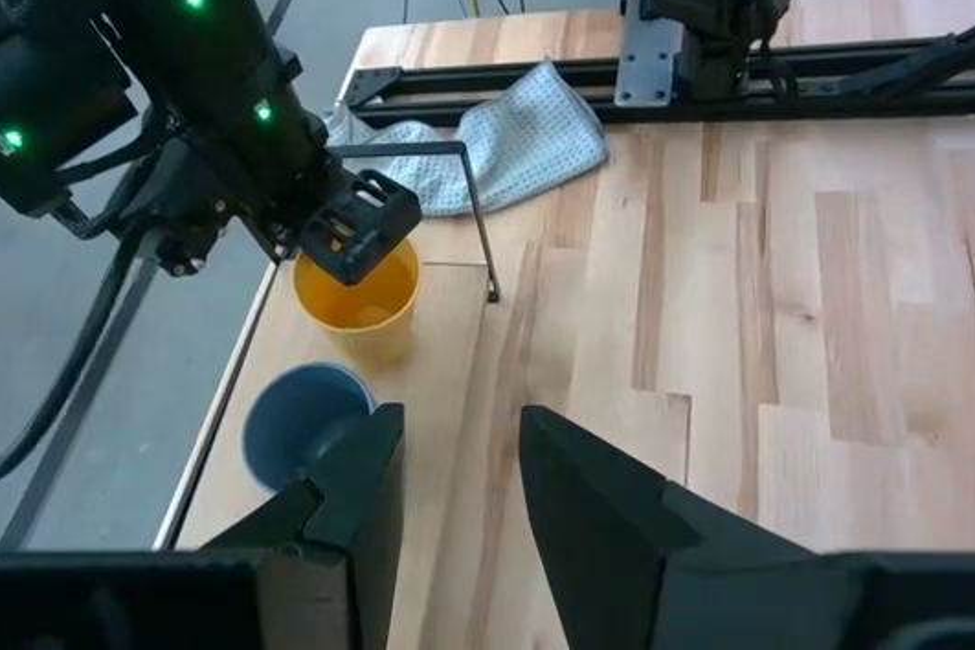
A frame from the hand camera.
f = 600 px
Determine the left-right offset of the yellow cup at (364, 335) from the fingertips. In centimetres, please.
Something like 4.1 cm left.

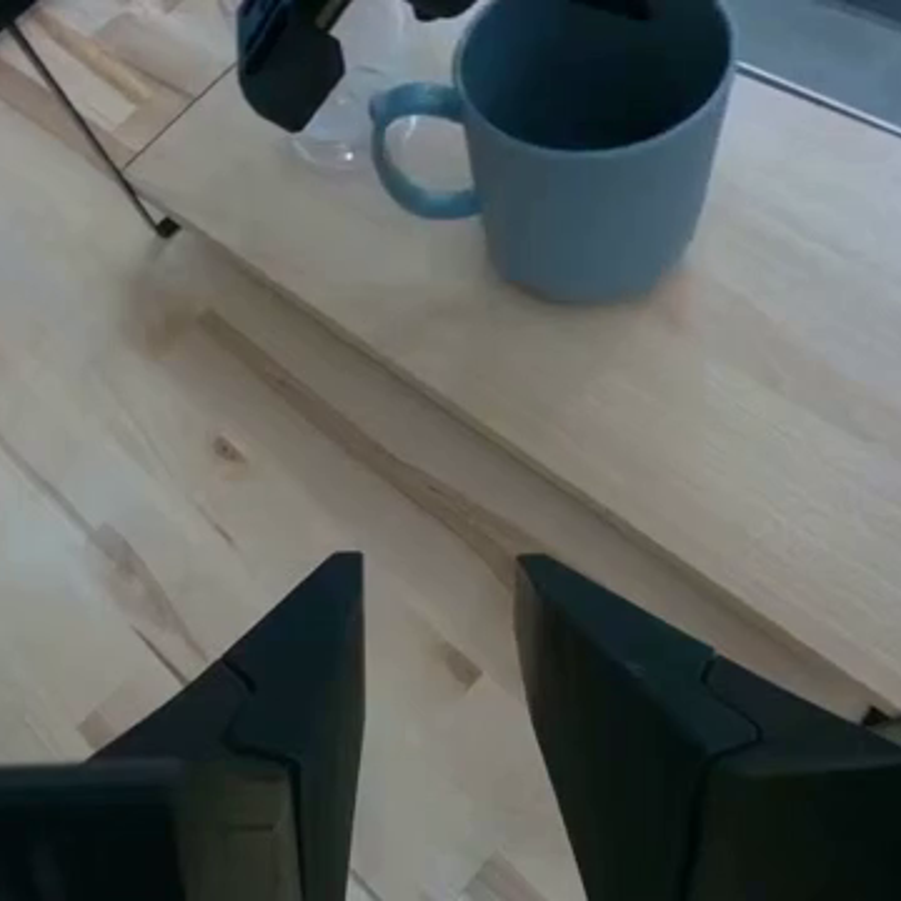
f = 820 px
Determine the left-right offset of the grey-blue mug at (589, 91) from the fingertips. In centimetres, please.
Something like 6.2 cm right.

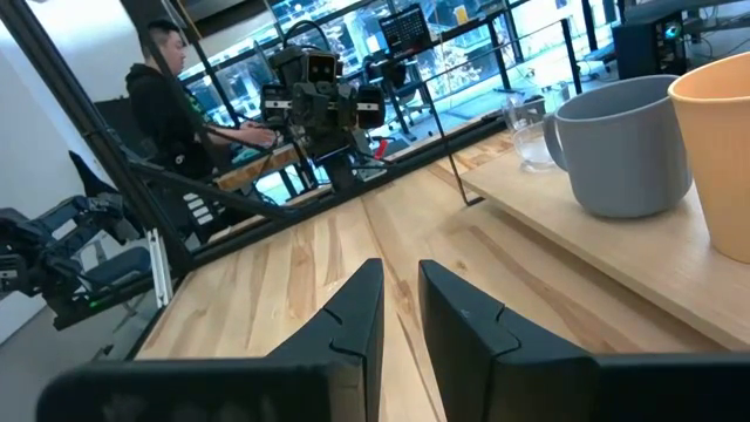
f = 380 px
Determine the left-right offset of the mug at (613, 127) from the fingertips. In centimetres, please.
Something like 15.4 cm right.

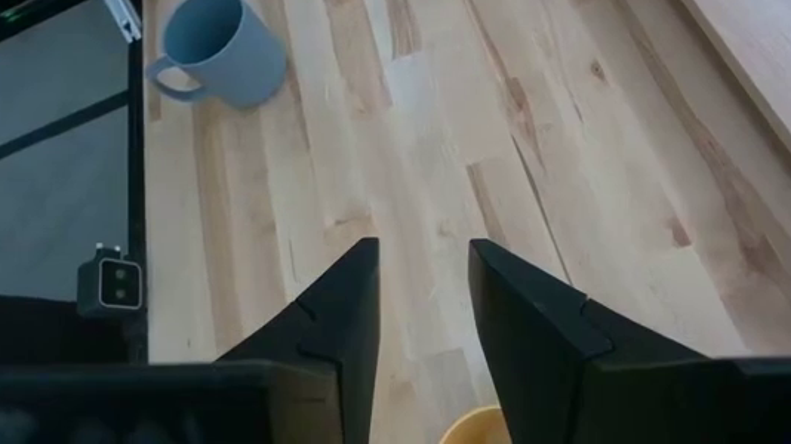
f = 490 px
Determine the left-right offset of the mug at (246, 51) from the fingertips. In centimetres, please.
Something like 14.1 cm left.

